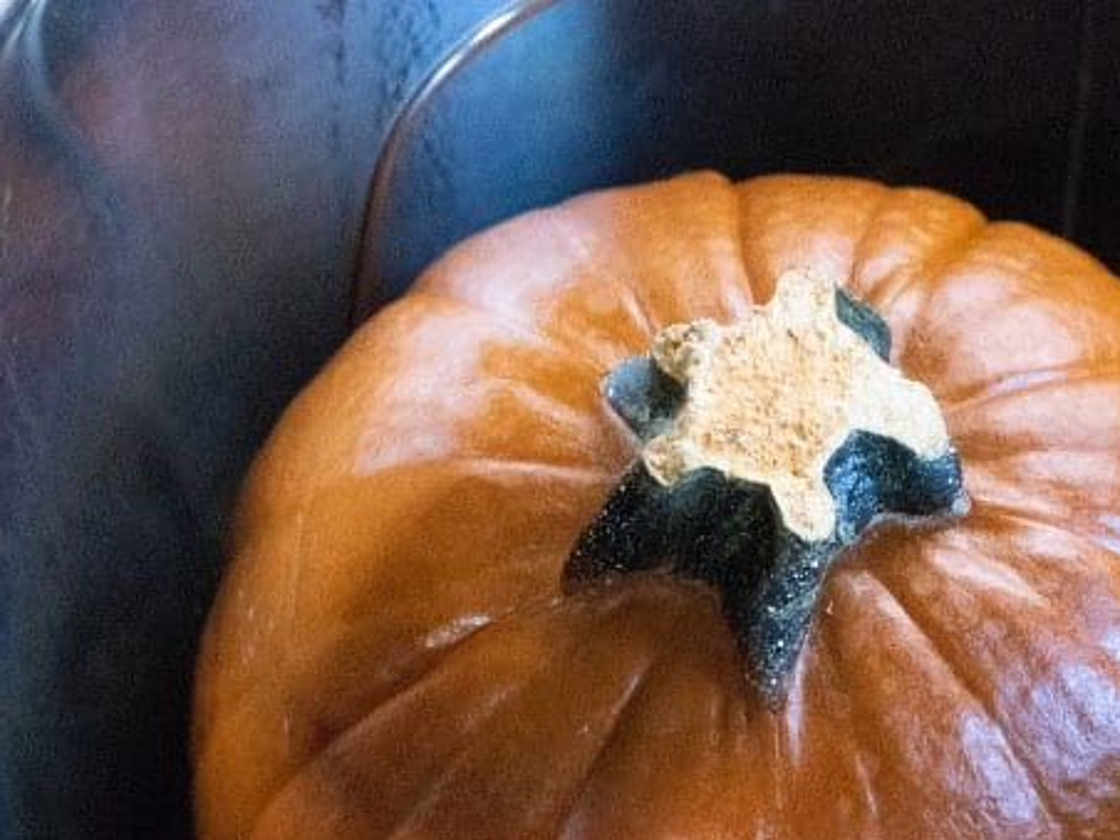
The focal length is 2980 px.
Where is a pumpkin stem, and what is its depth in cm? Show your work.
Location: (766, 464)
Edges: (573, 588), (885, 325)
Size in the image = √((885 − 573)² + (588 − 325)²) = 408 px
True size ≈ 5.2 cm
Depth = focal length × true size ÷ size in the image = 2980 × 5.2 ÷ 408 = 38.0 cm
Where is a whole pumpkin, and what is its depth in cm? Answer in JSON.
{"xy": [791, 828], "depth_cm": 38.6}
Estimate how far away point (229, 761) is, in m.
0.426
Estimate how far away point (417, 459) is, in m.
0.413
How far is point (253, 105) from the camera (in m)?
0.464
